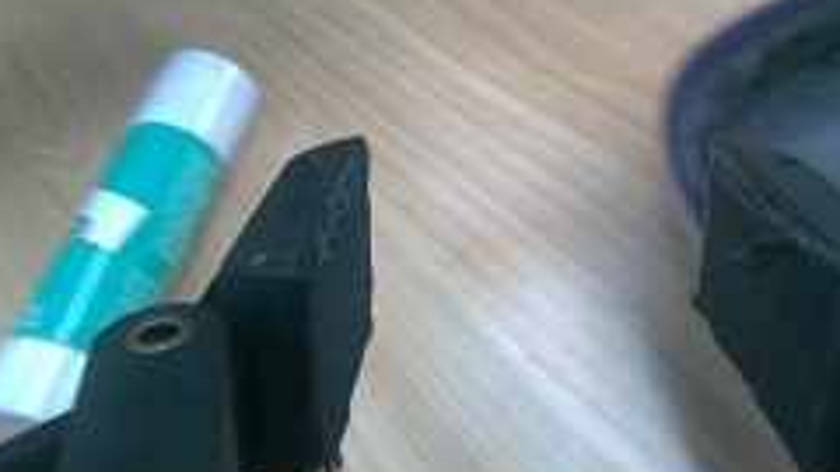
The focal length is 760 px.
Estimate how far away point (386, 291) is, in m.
0.174
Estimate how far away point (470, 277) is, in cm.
17.5
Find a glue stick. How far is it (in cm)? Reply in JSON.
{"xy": [134, 236], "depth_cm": 16.2}
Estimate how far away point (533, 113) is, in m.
0.205
